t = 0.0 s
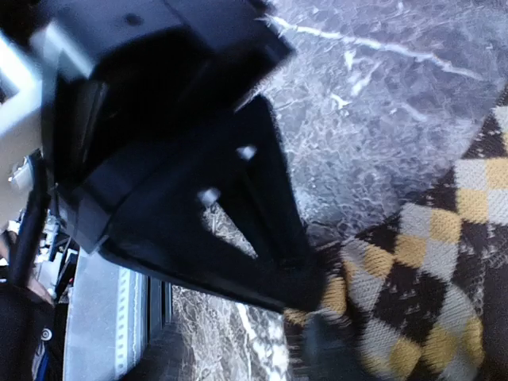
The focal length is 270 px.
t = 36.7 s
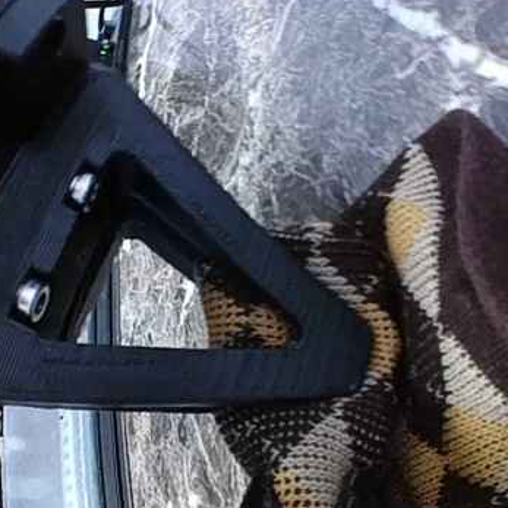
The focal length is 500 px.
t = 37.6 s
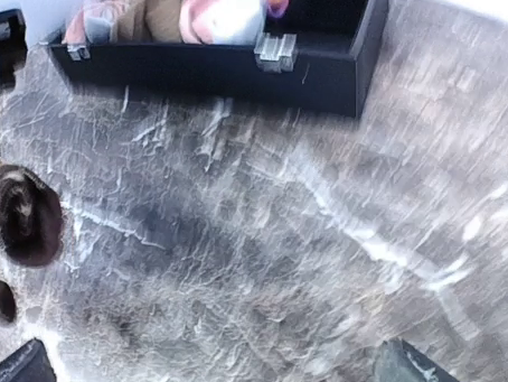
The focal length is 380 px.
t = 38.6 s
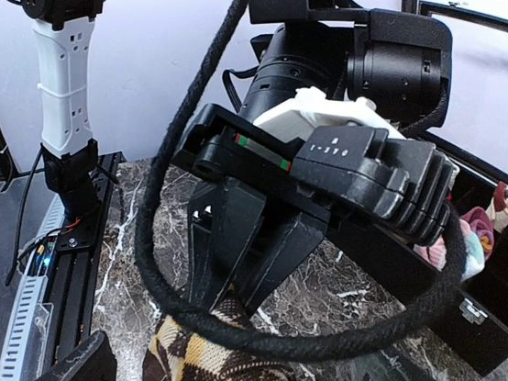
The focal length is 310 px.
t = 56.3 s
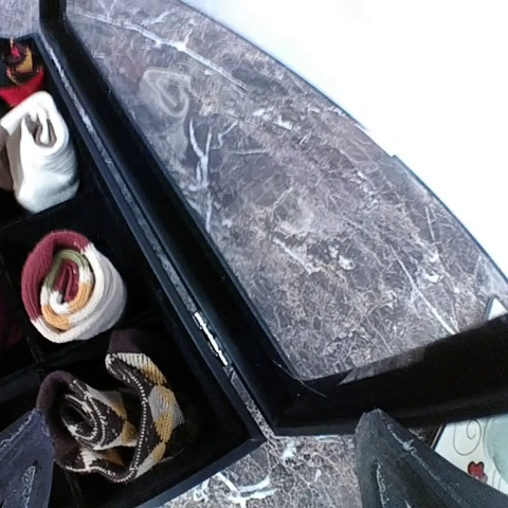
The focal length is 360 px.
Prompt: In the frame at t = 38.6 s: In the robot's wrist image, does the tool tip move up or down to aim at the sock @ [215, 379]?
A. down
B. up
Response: A. down

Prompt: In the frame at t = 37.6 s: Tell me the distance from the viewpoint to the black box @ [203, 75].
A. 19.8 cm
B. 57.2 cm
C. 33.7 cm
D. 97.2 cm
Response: C. 33.7 cm

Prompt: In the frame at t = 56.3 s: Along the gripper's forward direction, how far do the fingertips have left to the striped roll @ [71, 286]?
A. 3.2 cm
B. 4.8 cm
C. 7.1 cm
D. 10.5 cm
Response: C. 7.1 cm

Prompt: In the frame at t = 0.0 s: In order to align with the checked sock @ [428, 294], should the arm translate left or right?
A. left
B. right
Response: B. right

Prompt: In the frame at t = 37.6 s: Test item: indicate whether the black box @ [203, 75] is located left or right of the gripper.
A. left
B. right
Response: A. left

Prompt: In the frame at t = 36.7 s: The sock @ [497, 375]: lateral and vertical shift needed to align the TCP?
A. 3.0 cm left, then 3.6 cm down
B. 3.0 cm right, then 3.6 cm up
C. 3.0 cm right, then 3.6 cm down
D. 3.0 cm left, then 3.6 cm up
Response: B. 3.0 cm right, then 3.6 cm up

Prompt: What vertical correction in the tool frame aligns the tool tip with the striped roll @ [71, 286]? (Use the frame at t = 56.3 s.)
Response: 0.8 cm up

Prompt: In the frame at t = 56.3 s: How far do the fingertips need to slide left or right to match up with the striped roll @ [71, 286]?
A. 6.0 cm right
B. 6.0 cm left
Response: B. 6.0 cm left

